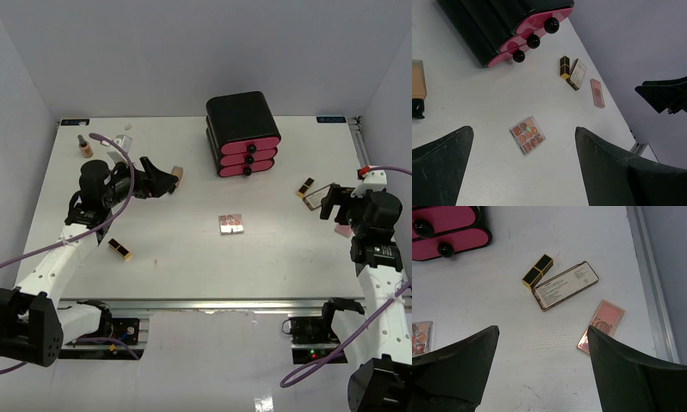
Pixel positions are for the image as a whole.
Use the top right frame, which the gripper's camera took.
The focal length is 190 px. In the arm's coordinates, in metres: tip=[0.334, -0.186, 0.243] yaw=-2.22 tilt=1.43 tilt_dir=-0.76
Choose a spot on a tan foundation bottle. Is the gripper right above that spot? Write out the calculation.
Tan foundation bottle: at (414, 84)
Going straight down, the gripper lands at: (448, 173)
Error right in the picture ≈ -0.088 m
Error up in the picture ≈ 0.123 m
Picture right, in the arm's axes = (cos(yaw), sin(yaw)) = (cos(-2.22), sin(-2.22)) = (-0.605, -0.797)
Picture up, in the arm's axes = (-sin(yaw), cos(yaw)) = (0.797, -0.605)
Move = error right × picture right + error up × picture up = -0.088 × (-0.605, -0.797) + 0.123 × (0.797, -0.605) = (0.151, -0.004) m
New position = tip + move = (0.334, -0.186) + (0.151, -0.004) = (0.485, -0.190) m
Distance to move = √(0.151² + (-0.004)²) = 0.151 m
Lined up (within 0.02 m)? 0.151 ≥ 0.02, so no
